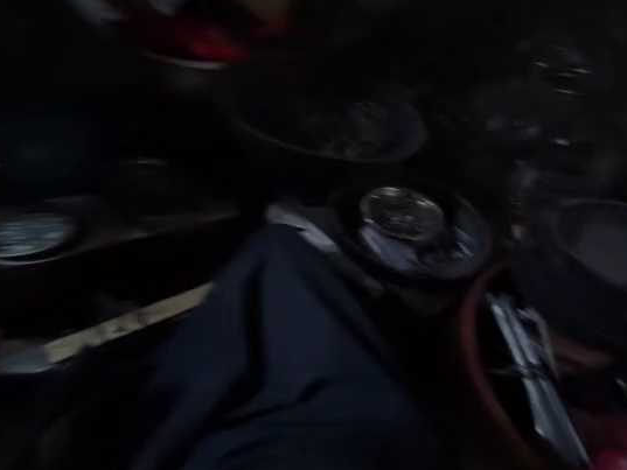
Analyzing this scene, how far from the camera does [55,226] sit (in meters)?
0.825

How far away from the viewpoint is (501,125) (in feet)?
3.474

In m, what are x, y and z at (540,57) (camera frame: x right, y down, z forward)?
(0.782, -0.812, 1.129)

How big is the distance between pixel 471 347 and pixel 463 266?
0.250 metres

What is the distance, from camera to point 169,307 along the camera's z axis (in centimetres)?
89.0

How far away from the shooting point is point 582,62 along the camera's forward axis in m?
1.074

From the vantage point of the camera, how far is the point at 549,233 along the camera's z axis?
0.622 metres

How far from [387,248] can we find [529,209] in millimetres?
505

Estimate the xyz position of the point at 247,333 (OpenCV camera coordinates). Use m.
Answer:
(-0.072, 0.148, 0.443)

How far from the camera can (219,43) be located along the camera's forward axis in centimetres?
83.5

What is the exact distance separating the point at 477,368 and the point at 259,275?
17.19 inches

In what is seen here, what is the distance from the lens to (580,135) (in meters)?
1.019

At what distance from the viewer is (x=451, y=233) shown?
848 millimetres

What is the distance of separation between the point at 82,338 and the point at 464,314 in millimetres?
804

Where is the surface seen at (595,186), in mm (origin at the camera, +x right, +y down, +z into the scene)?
(848, -192, 980)

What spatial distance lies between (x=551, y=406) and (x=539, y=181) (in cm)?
79.1

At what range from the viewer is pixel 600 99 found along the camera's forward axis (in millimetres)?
1045

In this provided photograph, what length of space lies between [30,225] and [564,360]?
1.084m
